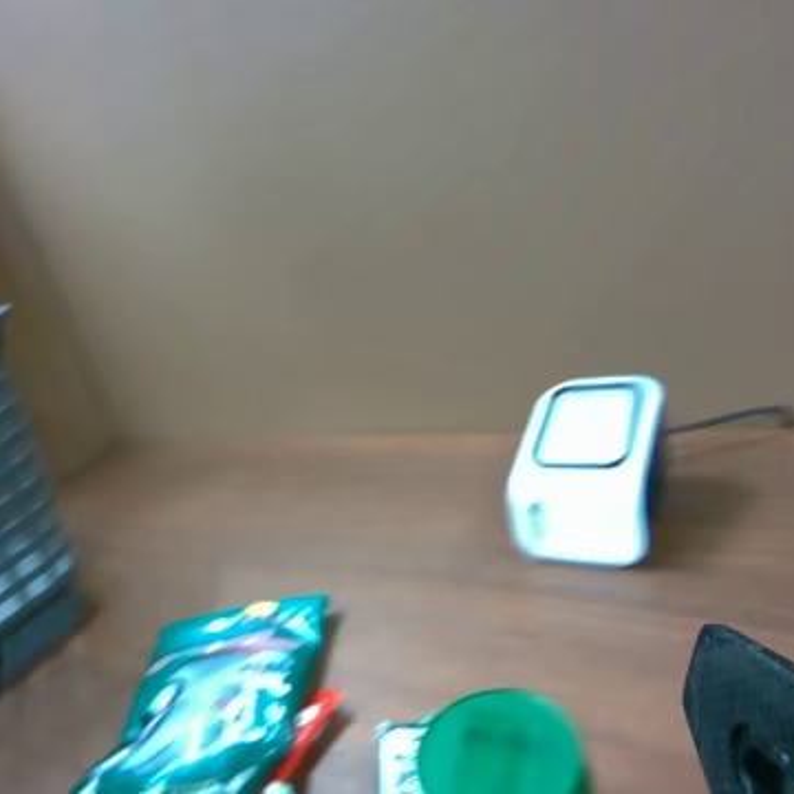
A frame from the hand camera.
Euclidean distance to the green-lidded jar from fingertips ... 8.5 inches.
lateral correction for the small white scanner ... Right: 6.4 inches.
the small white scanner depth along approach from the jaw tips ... 13.7 inches.
